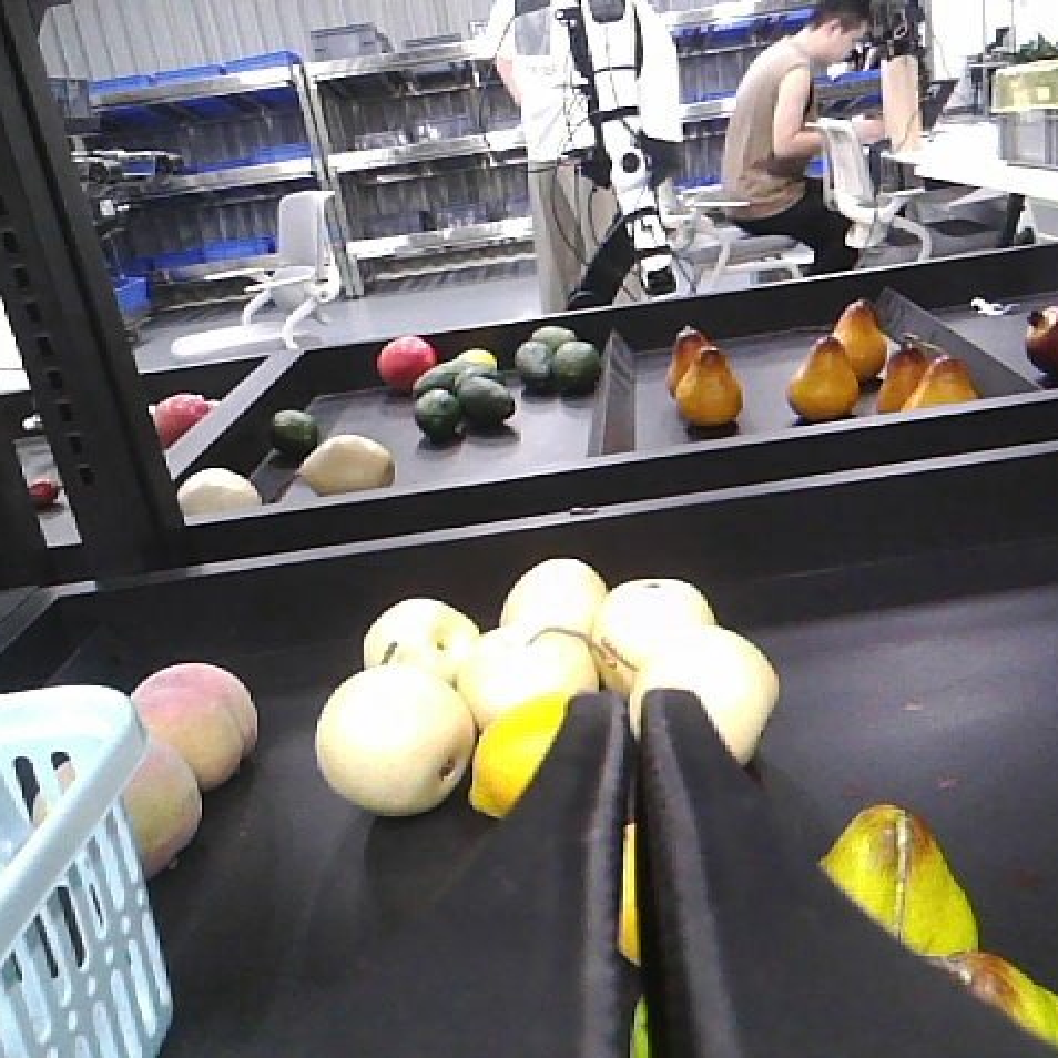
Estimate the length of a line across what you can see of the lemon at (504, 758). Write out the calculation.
True span ≈ 6.8 cm
Opposite edges: (476, 808), (542, 695)
Span in the image = √((542 - 476)² + (808 - 695)²) = 131 px
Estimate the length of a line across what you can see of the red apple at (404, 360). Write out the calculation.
True span ≈ 7.8 cm
Opposite edges: (385, 380), (424, 341)
Span in the image = √((424 - 385)² + (380 - 341)²) = 55 px
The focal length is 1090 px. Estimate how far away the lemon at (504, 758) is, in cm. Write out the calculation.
Depth = focal length × true span / span in the image = 1090 × 6.8 / 131 = 56.6 cm
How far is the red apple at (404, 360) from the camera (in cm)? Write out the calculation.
Depth = focal length × true span / span in the image = 1090 × 7.8 / 55 = 154.6 cm
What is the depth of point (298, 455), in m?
1.320
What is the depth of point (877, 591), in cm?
80.9
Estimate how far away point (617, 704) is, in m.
0.118
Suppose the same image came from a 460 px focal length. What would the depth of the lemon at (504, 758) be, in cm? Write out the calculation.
Depth = focal length × true span / span in the image = 460 × 6.8 / 131 = 23.9 cm
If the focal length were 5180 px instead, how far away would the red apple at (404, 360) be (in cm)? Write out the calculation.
Depth = focal length × true span / span in the image = 5180 × 7.8 / 55 = 734.6 cm
